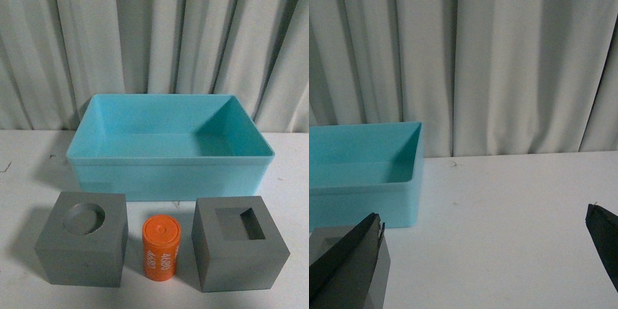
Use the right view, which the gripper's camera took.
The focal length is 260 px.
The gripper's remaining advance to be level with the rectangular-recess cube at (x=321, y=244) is 14.3 centimeters.
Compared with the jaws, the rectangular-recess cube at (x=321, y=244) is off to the left.
